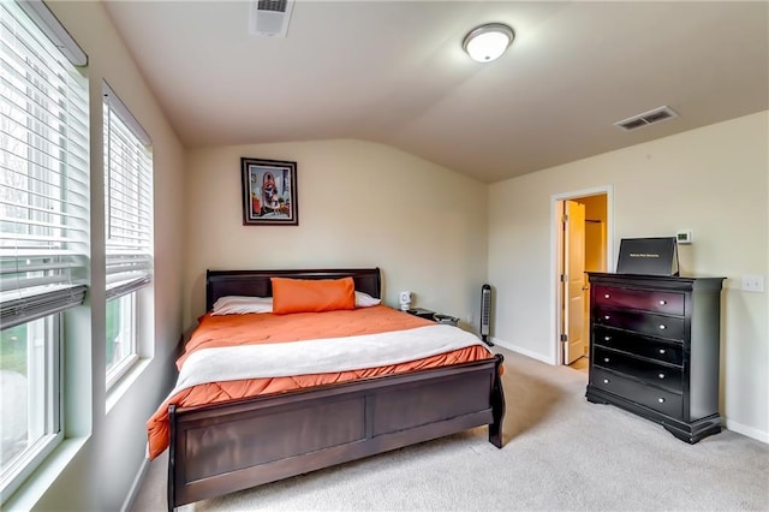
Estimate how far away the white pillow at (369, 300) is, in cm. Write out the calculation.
Endpoints: (355, 301), (381, 300)
Physical size ≈ 28.7 cm
Size in pixels = √((381 - 355)² + (301 - 300)²) = 26 px
Focal length ≈ 340 px
Distance from the camera = focal length · physical size / size in pixels = 340 · 28.7 / 26 = 375.3 cm
